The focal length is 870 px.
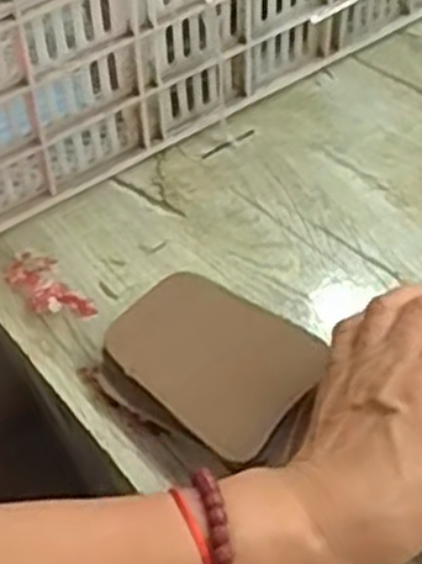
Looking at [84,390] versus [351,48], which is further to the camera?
[351,48]

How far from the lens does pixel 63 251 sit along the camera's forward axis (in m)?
0.592

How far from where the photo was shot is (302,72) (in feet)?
2.308

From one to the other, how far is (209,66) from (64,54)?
13.1 centimetres

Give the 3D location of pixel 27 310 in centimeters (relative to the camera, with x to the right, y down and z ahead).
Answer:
(-11.8, 1.8, 56.1)

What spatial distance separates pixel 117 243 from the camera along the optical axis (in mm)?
596

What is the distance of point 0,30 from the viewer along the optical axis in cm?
49.0

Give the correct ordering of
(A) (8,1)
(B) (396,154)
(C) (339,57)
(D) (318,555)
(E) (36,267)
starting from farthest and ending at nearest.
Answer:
1. (C) (339,57)
2. (B) (396,154)
3. (E) (36,267)
4. (A) (8,1)
5. (D) (318,555)

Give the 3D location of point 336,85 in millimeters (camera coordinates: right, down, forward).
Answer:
(102, -160, 703)

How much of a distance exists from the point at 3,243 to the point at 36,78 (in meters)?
0.124

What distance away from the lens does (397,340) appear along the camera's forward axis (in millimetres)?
422

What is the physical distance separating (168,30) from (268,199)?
5.47 inches

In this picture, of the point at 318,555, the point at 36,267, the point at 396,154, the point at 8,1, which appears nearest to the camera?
the point at 318,555

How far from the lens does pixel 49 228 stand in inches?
23.79

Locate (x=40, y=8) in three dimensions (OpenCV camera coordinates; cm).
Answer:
(-10.2, -16.4, 49.8)

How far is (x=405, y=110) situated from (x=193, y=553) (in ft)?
1.412

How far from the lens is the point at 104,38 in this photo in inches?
21.79

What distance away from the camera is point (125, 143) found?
637 millimetres

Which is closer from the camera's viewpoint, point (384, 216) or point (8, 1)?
point (8, 1)

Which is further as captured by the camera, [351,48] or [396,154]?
[351,48]

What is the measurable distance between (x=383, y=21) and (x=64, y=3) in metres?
0.334

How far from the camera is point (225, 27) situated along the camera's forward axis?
619mm

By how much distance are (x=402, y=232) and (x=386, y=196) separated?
0.116 ft
